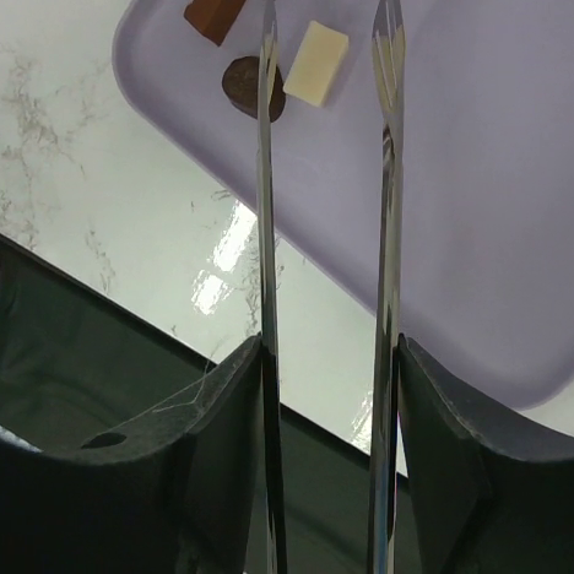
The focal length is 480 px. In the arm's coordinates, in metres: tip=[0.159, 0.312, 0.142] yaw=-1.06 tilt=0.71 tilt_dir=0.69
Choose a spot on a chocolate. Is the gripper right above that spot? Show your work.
Chocolate: at (238, 82)
Where the gripper would land: (366, 281)
Error right in the image ≈ -0.064 m
Error up in the image ≈ 0.105 m
Image right, in the arm's axes = (cos(yaw), sin(yaw)) = (cos(-1.06), sin(-1.06)) = (0.489, -0.872)
Image up, in the arm's axes = (-sin(yaw), cos(yaw)) = (0.872, 0.489)
Move = error right · image right + error up · image up = -0.064 · (0.489, -0.872) + 0.105 · (0.872, 0.489) = (0.060, 0.107) m
Goal = tip + move = (0.159, 0.312) + (0.060, 0.107) = (0.219, 0.419) m
Distance to move = √(0.060² + 0.107²) = 0.123 m
Lined up (within 0.02 m)? 0.123 ≥ 0.02, so no
